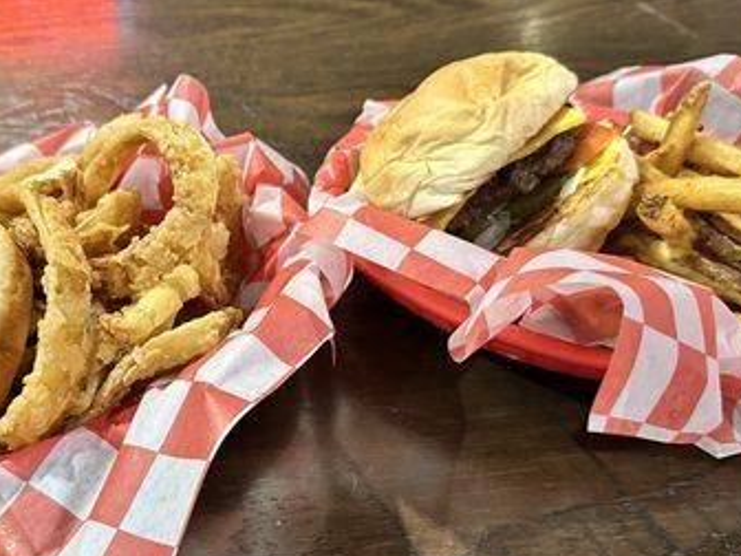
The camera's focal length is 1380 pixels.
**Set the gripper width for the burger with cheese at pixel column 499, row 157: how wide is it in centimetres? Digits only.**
11.1

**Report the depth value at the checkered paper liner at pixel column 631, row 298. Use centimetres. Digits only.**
50.3

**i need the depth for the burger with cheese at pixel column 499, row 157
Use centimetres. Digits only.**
55.5

